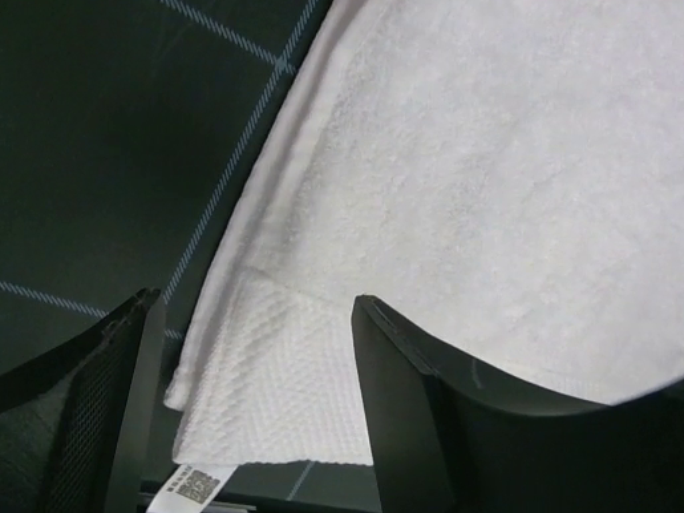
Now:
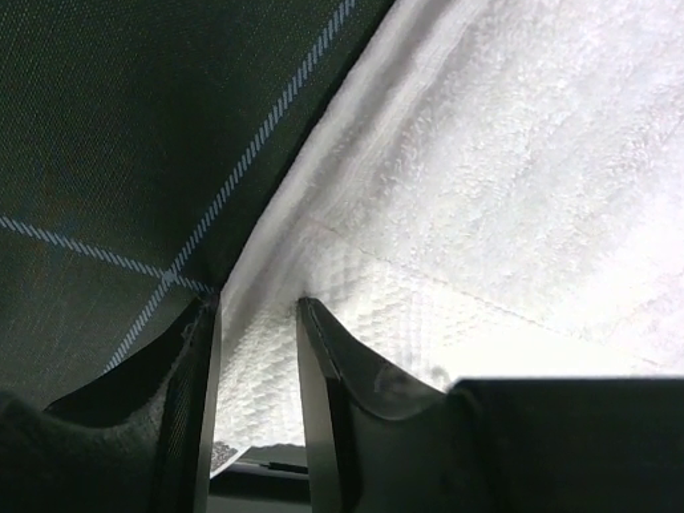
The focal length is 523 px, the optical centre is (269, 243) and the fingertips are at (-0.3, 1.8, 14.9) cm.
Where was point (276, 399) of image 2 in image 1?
[241, 420]
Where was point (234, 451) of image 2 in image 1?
[215, 481]
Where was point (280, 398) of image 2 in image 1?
[244, 419]
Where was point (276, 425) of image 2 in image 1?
[244, 444]
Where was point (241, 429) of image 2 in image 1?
[216, 452]
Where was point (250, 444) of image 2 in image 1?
[226, 466]
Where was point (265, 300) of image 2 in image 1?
[220, 333]
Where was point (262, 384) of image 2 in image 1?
[228, 409]
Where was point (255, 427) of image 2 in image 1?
[227, 448]
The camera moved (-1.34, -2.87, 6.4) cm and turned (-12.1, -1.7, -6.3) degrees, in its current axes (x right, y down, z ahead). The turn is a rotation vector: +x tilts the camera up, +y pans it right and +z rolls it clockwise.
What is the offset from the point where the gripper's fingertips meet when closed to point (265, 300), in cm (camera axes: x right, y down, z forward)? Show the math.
In image 1: (220, 333)
Lens distortion: small
Without the rotation = (220, 333) rotated by (12.1, 1.7, 6.3) degrees = (233, 217)
Disparity in y = 217 − 300 = -83 px
Pixels from centre = 217 − 243 = -26 px
Depth = (focal length × move down − pixels from centre × move ahead) / disparity = (523 × (-2.87) − (-26) × 6.4) / (-83) = (-1501.01 − (-166.4)) / (-83) = -1334.61 / (-83) = 16.1 cm
Right of the camera = (x − centre x) × depth / focal length = (265 − 269) × 16.1 / 523 = -0.1 cm
Down from the camera = (y − centre y) × depth / focal length = (300 − 243) × 16.1 / 523 = 1.8 cm
Offset = (right, down, depth) − fingertips = (-0.1, 1.8, 16.1) − (-0.3, 1.8, 14.9) = (0.2, 0.0, 1.2) cm
Between the fingers? maybe
